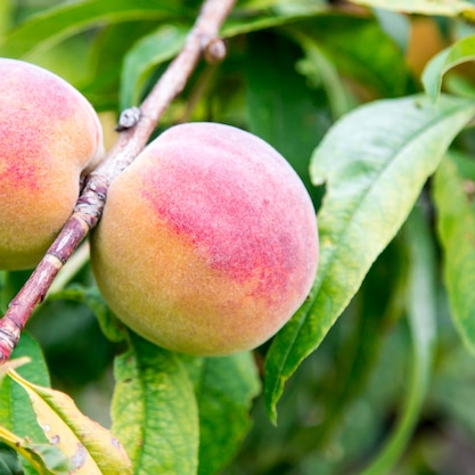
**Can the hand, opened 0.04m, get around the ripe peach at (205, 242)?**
No

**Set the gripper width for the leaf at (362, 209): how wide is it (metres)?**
0.031

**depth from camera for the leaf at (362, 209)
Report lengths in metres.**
0.366

